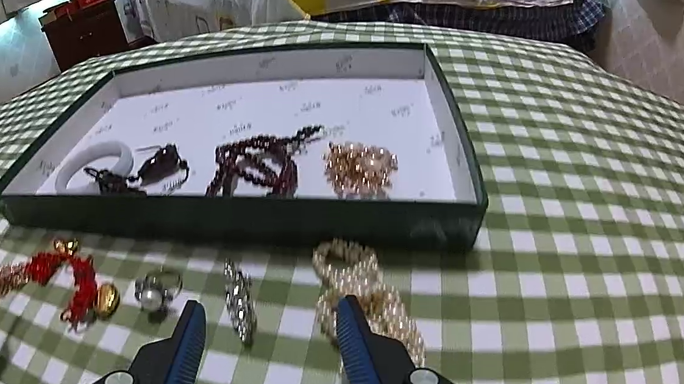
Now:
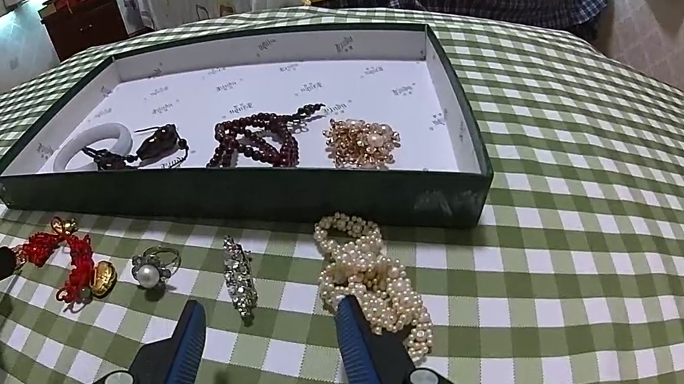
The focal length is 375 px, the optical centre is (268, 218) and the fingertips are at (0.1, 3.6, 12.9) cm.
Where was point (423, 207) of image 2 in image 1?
[418, 234]
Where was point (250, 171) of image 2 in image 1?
[249, 198]
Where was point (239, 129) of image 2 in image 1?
[239, 152]
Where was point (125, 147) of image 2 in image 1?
[127, 167]
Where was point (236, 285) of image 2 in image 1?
[236, 310]
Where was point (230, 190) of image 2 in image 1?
[230, 215]
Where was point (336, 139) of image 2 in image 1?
[335, 162]
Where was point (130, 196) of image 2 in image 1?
[131, 219]
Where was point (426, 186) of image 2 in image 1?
[422, 214]
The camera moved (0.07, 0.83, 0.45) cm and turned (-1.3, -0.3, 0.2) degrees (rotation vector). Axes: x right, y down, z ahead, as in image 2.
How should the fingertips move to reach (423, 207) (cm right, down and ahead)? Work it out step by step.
In image 1: (418, 234)
Lens distortion: too large to triangulate
Depth ≈ 16.3 cm
Right of the camera ≈ 7.2 cm
Down from the camera ≈ -0.5 cm
Offset = (right, down, depth) − fingertips = (7.2, -0.5, 16.3) − (0.1, 3.6, 12.9) = (7.1, -4.1, 3.4) cm
Between the fingers? no
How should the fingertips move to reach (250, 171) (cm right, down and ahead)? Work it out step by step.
In image 1: (249, 198)
Lens distortion: small
Without the rotation = (249, 198) rotated by (1.3, 0.3, -0.2) degrees = (251, 190)
Shift in y = 190 − 171 = 19 px
Pixels from centre = 190 − 218 = -28 px
Depth = (focal length × move down − pixels from centre × move ahead) / shift = (375 × 0.83 − (-28) × 0.45) / 19 = (311.25 − (-12.6)) / 19 = 323.85 / 19 = 17.0 cm
Right of the camera = (x − centre x) × depth / focal length = (250 − 268) × 17.0 / 375 = -0.8 cm
Down from the camera = (y − centre y) × depth / focal length = (171 − 218) × 17.0 / 375 = -2.1 cm
Offset = (right, down, depth) − fingertips = (-0.8, -2.1, 17.0) − (0.1, 3.6, 12.9) = (-0.9, -5.7, 4.1) cm
Between the fingers? no
